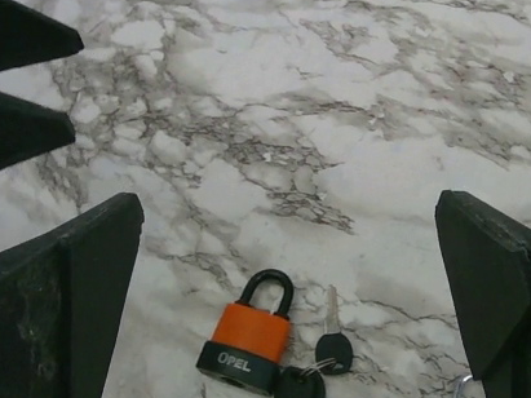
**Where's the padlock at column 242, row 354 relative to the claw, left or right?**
Left, that's it.

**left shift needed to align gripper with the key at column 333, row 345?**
Nope.

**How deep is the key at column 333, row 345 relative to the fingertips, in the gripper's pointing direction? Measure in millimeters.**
Still 16 millimeters.

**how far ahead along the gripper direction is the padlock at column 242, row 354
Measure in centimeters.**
Something like 0.8 centimeters.

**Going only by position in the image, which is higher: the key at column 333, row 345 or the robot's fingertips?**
The robot's fingertips are higher in the image.

